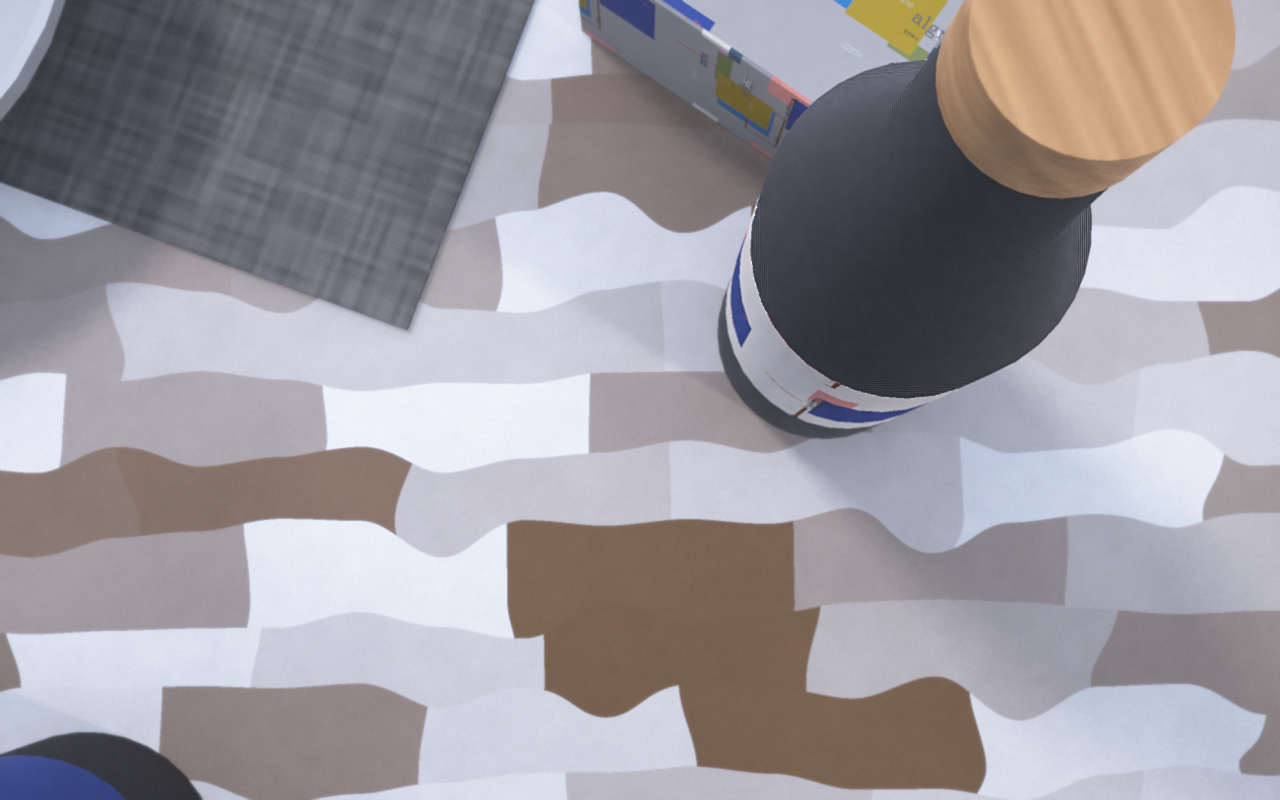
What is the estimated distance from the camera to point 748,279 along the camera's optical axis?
0.276 m

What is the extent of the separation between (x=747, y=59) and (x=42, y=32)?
17.6 centimetres

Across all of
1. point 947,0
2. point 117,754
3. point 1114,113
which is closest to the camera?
point 1114,113

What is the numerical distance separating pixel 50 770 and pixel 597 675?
0.139 meters

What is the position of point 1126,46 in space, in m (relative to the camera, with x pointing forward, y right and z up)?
(0.151, 0.055, 0.040)

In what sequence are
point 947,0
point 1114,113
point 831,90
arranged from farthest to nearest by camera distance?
point 947,0 > point 831,90 > point 1114,113

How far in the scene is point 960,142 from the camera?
166 mm

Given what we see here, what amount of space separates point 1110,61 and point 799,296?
9.2 centimetres

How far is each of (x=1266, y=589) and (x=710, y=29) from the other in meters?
0.217

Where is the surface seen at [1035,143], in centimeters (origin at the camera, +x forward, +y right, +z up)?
(15.1, 4.4, 2.9)

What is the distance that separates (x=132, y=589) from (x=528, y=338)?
130 millimetres

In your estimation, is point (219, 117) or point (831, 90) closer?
point (831, 90)

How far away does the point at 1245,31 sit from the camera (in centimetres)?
39.0

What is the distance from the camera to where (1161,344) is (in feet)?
1.250

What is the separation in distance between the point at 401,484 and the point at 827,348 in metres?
0.172

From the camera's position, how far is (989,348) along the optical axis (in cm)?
23.1

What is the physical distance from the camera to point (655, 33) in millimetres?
352

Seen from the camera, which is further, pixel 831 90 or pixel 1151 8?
pixel 831 90

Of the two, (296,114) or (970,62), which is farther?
(296,114)

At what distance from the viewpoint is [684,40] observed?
1.125ft

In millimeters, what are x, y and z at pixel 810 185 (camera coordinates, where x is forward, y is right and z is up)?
(226, 29, 36)

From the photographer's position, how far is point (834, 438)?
0.378m

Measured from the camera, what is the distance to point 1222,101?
0.388 meters
